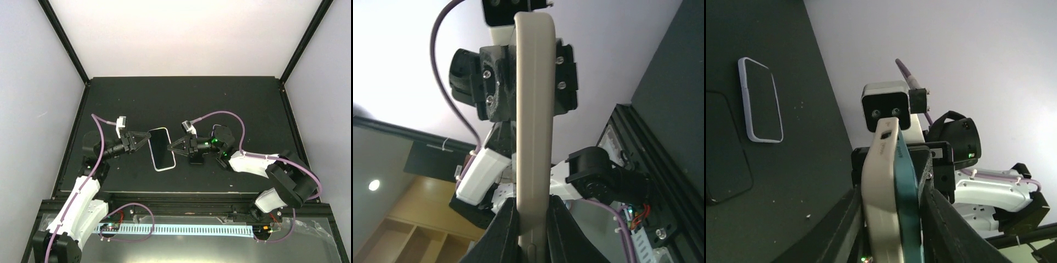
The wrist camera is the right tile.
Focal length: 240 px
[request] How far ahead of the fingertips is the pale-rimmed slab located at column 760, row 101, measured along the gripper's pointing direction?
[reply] 31.7 cm
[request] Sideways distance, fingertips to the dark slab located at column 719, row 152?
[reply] 22.8 cm left
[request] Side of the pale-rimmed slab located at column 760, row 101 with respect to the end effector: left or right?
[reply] left
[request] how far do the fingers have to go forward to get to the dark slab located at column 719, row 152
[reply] 18.6 cm
